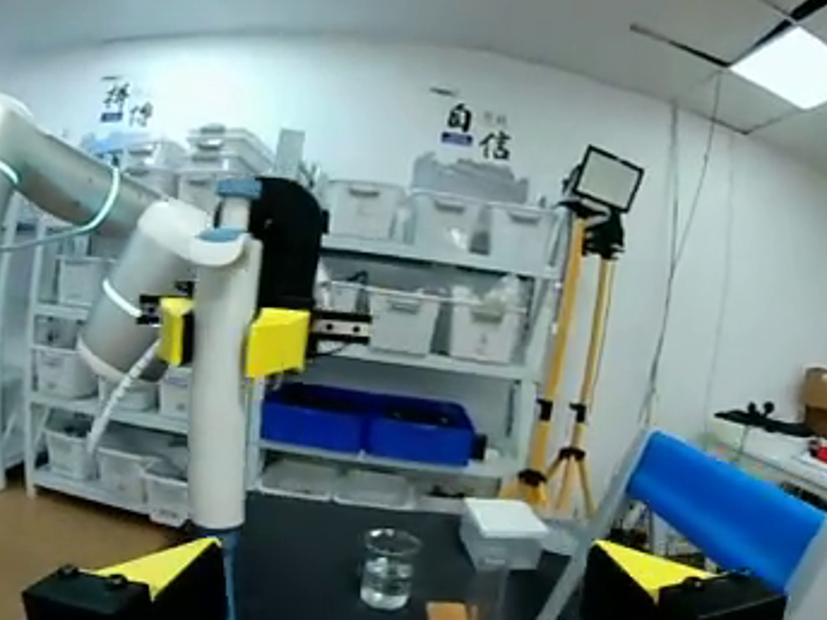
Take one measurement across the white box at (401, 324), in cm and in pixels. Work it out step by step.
Actual span ≈ 22.9 cm
Endpoints: (399, 352), (405, 293)
Span in pixels = √((405 − 399)² + (352 − 293)²) = 59 px
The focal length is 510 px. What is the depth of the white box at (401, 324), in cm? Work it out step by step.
Depth = focal length × actual span ÷ span in pixels = 510 × 22.9 ÷ 59 = 197.9 cm
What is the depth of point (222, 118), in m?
2.35
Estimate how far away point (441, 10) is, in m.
2.03
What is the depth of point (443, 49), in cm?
237.1
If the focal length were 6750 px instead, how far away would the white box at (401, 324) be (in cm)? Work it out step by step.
Depth = focal length × actual span ÷ span in pixels = 6750 × 22.9 ÷ 59 = 2619.9 cm
